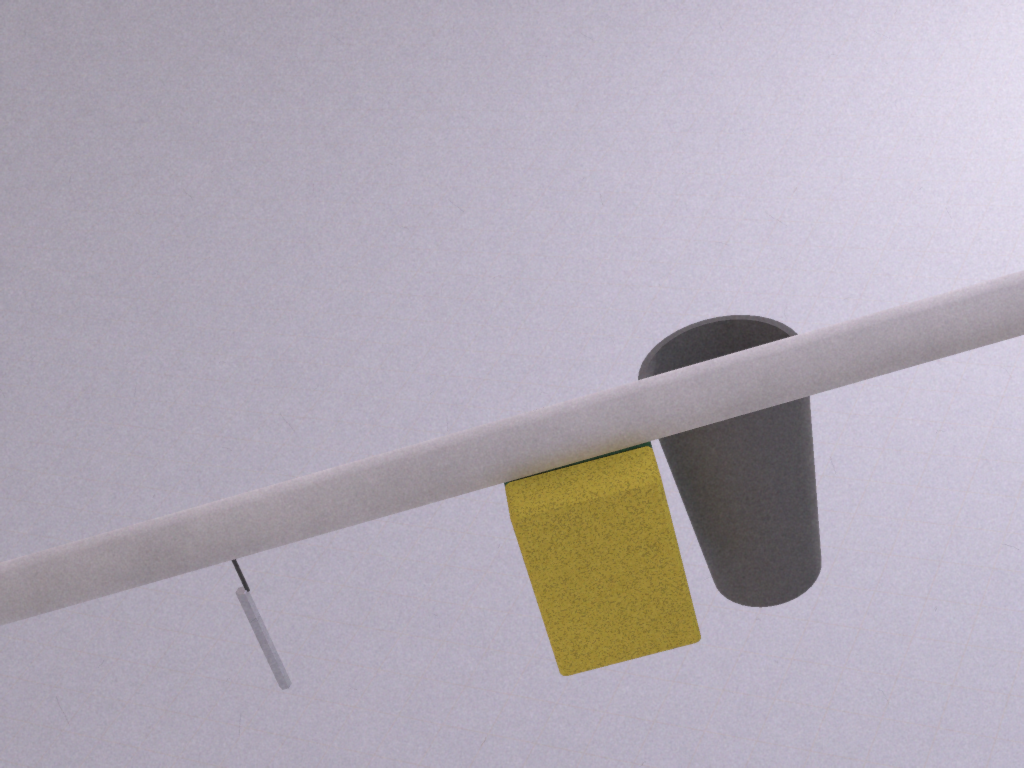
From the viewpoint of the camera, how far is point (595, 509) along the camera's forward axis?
2.161 ft

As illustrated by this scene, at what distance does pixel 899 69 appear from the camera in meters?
1.616

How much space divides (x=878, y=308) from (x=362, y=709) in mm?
495

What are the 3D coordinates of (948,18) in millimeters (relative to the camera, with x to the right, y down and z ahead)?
(404, -338, 1667)

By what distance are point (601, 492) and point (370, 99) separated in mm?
1231

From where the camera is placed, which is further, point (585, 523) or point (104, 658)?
point (104, 658)

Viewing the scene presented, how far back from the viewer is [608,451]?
2.189 feet

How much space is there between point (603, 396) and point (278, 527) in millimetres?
129

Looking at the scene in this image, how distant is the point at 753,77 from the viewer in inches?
65.74

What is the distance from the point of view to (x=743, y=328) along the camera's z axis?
2.353 ft

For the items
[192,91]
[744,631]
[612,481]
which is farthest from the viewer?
[192,91]

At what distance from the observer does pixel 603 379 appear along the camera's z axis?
1.360m

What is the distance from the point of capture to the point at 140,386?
59.51 inches

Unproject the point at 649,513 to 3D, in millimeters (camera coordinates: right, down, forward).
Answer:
(51, 48, 663)

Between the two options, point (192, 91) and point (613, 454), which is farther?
point (192, 91)

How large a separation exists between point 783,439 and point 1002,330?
9.0 cm

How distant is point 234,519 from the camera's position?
664mm
